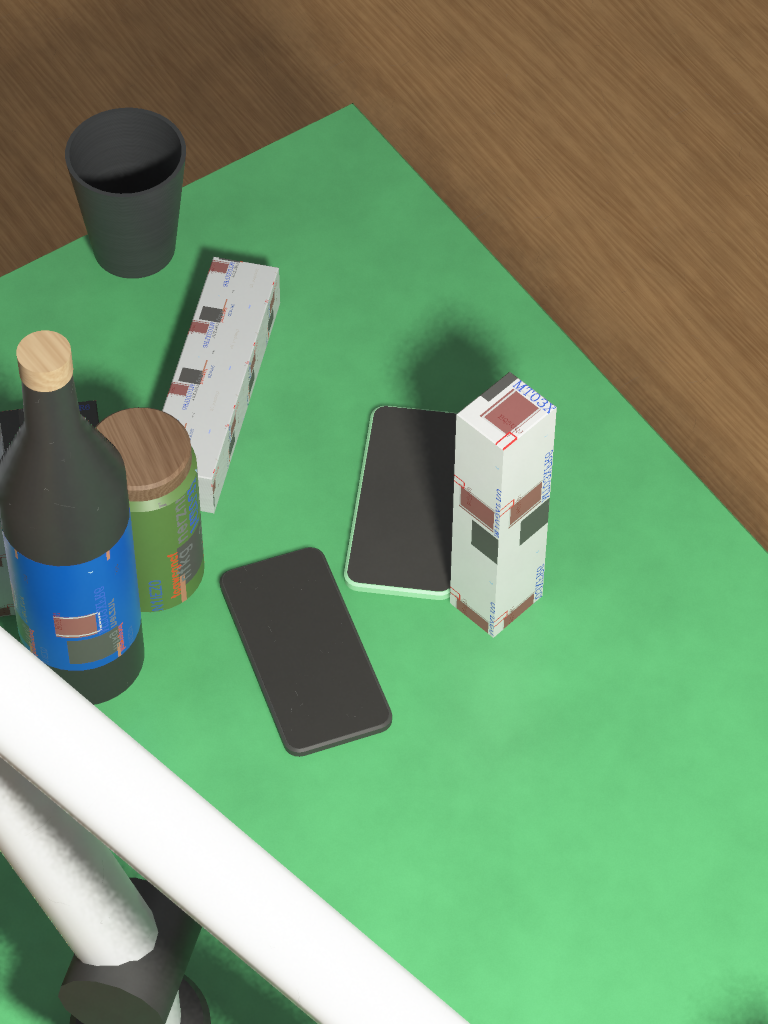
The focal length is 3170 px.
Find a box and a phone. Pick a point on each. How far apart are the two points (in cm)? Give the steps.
Box: pixel (222, 365), depth ≈ 207.7 cm
Phone: pixel (305, 652), depth ≈ 197.9 cm
Offset in the image plane ≈ 19.2 cm
Depth offset = 207.7 − 197.9 = 9.8 cm
Total distance = √(offset in the image plane² + depth offset²) = √(19.2² + 9.8²) = 21.6 cm
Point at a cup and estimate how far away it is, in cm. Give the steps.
Location: (128, 188)
Opposite edges: (125, 108), (125, 277)
Apparent size = 277 − 108 = 169 px
True size ≈ 11.6 cm
Distance = focal length × true size ÷ apparent size = 3170 × 11.6 ÷ 169 = 217.6 cm
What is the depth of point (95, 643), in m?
1.913
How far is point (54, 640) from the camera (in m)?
1.909
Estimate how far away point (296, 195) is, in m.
2.216
